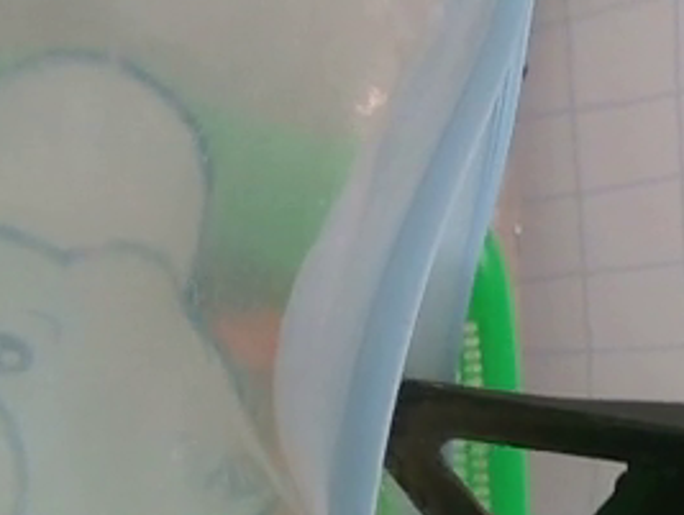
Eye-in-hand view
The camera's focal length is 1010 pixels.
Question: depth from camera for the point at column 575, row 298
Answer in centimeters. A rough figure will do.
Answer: 86 cm

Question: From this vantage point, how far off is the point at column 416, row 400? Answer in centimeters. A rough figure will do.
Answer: 18 cm

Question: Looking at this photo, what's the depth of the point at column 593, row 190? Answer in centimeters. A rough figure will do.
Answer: 87 cm

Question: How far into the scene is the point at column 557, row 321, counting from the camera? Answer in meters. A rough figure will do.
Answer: 0.86 m

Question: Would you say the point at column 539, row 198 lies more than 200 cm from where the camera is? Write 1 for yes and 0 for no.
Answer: 0

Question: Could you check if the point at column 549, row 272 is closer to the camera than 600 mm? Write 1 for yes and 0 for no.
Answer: 0

